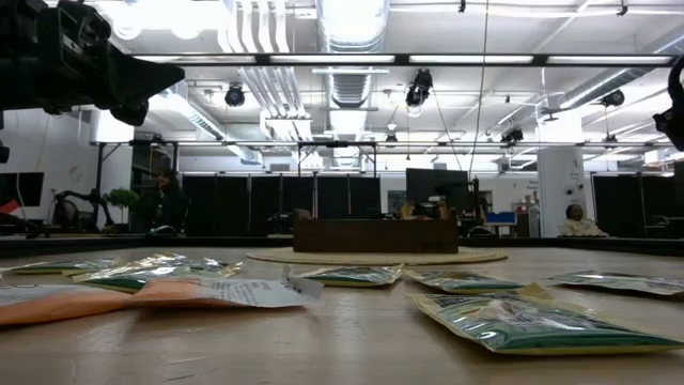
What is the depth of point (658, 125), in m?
0.26
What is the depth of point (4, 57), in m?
0.37
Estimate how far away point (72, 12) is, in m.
0.38
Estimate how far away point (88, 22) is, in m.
0.39
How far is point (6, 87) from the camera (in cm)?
36.8
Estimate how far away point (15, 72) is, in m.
0.37
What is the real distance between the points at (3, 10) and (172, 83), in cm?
18.1
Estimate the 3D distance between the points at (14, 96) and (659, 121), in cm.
60.6
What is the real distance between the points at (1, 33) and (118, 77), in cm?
12.1
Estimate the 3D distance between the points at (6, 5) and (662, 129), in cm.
63.5
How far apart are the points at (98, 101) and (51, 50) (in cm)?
10.1
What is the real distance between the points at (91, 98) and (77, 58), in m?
0.06
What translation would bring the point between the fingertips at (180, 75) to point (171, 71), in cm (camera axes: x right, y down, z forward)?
-0.7, -0.3, -0.7
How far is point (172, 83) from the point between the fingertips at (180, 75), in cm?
1.4
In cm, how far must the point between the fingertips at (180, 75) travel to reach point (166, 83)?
1.9
